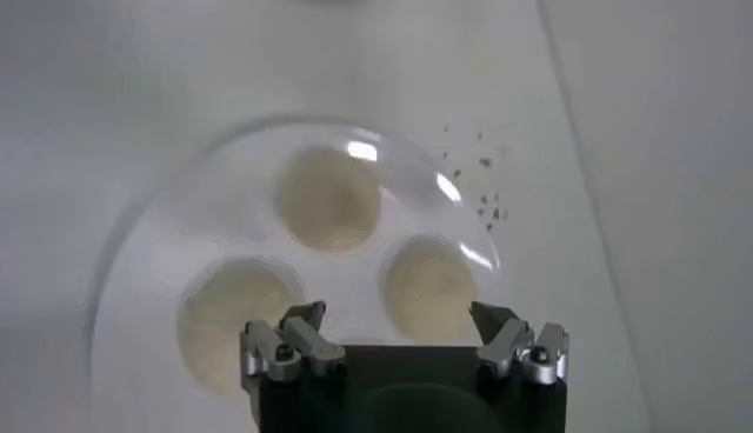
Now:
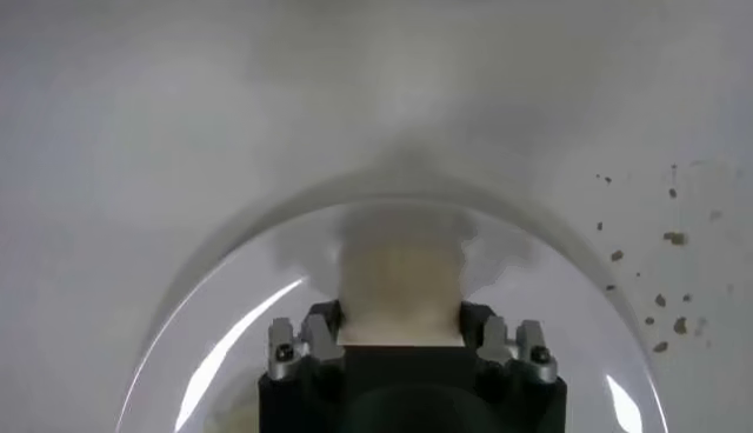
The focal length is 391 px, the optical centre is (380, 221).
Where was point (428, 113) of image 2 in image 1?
[329, 77]
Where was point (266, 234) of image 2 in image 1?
[224, 146]
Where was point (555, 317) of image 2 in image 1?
[429, 205]
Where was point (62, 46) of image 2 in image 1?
out of view
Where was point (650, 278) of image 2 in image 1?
[476, 186]
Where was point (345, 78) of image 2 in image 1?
[266, 48]
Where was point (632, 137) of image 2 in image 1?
[454, 101]
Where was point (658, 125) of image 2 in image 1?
[466, 95]
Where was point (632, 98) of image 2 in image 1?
[450, 79]
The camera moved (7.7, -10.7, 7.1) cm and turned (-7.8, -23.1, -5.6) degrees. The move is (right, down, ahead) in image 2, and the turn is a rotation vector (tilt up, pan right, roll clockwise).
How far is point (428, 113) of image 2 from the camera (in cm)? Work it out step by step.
Same point in image 1: (329, 77)
Lens distortion: small
Corrected for the turn = (329, 77) rotated by (7.8, 23.1, 5.6) degrees = (511, 9)
Parallax in y = 9 - 113 = -104 px
Pixels from centre = 9 - 221 = -212 px
Depth = (focal length · move down - pixels from centre · move ahead) / parallax = (391 · (-10.7) - (-212) · 7.1) / (-104) = (-4183.7 - (-1505.2)) / (-104) = -2678.5 / (-104) = 25.8 cm
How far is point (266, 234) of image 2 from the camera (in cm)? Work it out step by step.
Same point in image 1: (224, 146)
Lens distortion: small
Corrected for the turn = (224, 146) rotated by (7.8, 23.1, 5.6) degrees = (397, 89)
Parallax in y = 89 - 234 = -145 px
Pixels from centre = 89 - 221 = -132 px
Depth = (focal length · move down - pixels from centre · move ahead) / parallax = (391 · (-10.7) - (-132) · 7.1) / (-145) = (-4183.7 - (-937.2)) / (-145) = -3246.5 / (-145) = 22.4 cm
